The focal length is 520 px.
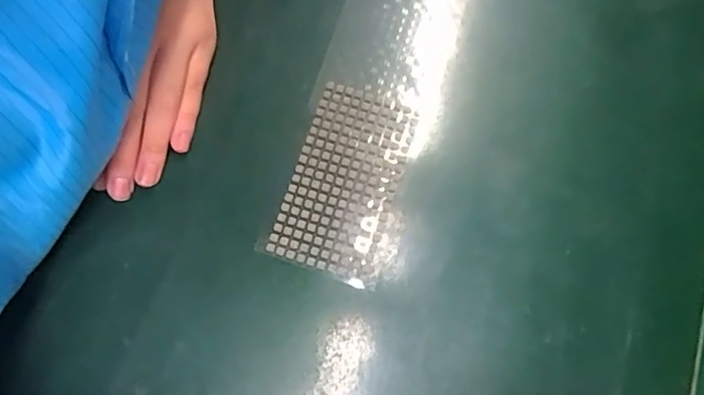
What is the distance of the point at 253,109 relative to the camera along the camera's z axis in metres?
0.303

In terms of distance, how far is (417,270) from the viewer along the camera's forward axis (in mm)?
287

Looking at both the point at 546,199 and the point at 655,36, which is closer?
the point at 546,199

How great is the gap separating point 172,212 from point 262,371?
0.102 m

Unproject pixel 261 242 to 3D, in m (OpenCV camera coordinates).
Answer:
(-0.051, 0.025, 0.291)

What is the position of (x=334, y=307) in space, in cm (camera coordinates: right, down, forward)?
(-1.0, 6.0, 28.5)

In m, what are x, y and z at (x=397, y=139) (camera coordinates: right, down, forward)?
(0.026, -0.034, 0.304)

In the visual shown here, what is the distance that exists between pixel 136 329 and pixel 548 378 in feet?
0.720

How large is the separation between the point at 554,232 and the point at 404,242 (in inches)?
3.26

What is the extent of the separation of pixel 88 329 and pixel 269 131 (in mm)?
146

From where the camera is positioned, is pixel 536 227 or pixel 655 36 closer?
pixel 536 227

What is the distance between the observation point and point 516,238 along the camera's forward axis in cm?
29.1

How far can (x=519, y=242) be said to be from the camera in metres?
0.291

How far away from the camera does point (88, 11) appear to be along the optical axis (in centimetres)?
18.3

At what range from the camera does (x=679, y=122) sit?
310mm

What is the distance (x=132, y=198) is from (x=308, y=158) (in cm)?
10.3

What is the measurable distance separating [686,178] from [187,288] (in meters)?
0.287

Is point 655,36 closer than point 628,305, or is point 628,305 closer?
point 628,305

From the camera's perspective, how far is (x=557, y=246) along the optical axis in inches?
11.36

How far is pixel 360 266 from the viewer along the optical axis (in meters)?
0.288

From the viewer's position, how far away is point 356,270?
28.8cm
